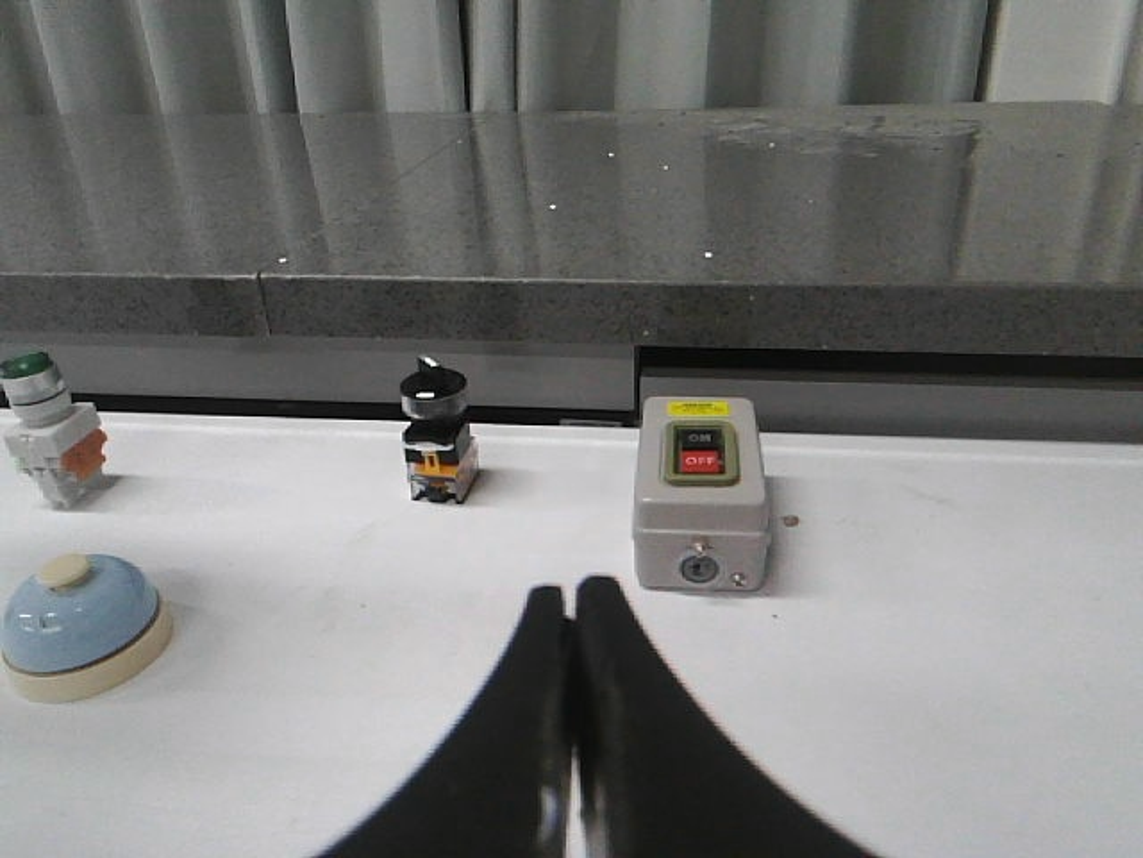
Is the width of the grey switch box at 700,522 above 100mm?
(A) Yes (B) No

B

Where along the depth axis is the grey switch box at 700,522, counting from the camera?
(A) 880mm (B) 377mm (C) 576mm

B

